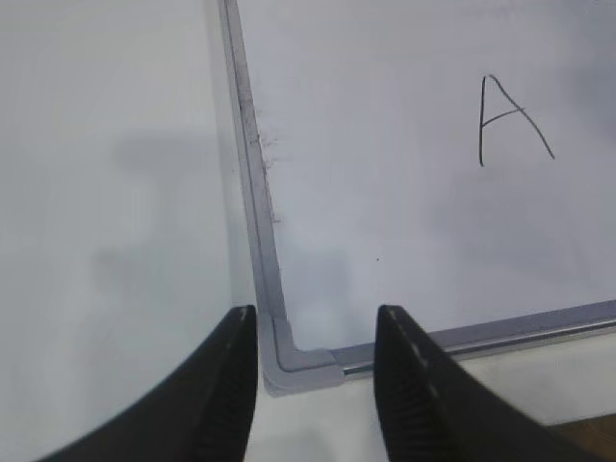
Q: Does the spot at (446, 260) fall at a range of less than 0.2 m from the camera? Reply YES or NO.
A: NO
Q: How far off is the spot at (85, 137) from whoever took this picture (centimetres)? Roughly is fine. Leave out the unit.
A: 39
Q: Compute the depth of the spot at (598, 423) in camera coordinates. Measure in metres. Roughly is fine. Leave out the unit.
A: 0.28
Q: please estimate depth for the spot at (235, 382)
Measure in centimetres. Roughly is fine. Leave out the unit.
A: 9
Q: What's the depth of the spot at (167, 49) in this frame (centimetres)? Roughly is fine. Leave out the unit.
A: 44
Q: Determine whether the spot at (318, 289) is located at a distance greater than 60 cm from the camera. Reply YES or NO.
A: NO
